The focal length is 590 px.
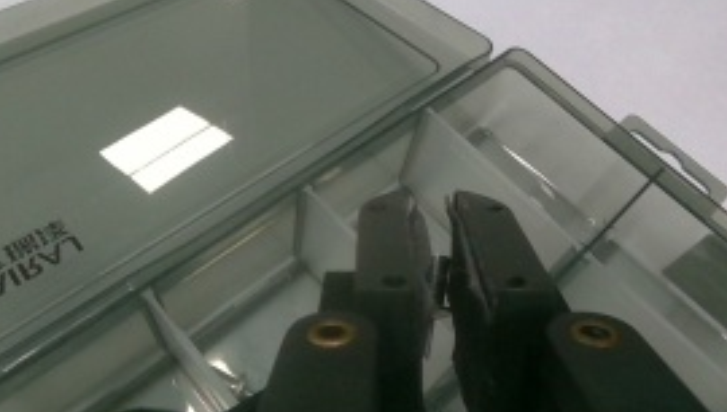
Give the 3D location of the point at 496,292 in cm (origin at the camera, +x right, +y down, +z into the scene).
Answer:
(1.8, 1.1, 7.7)

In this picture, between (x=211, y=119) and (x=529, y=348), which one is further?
(x=211, y=119)

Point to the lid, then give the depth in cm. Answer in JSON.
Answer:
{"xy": [114, 135], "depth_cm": 20.4}

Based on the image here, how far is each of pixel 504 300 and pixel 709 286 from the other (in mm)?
153

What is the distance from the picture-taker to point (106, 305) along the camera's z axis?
0.135 meters

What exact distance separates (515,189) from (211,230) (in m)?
0.086

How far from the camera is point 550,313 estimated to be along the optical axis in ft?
0.249

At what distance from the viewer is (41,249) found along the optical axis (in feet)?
0.580

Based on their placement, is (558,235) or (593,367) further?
(558,235)

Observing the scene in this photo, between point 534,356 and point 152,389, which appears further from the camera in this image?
point 152,389

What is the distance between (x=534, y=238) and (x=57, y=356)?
12.7 centimetres

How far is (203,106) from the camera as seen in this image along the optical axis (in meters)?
0.217

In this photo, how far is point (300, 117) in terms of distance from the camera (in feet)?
0.726

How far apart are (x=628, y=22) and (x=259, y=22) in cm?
18.2

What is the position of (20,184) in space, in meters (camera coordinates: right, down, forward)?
(-0.110, -0.007, 0.189)

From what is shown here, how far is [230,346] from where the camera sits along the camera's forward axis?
0.571 feet

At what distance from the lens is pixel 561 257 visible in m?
0.164

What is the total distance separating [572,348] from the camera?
0.067 m
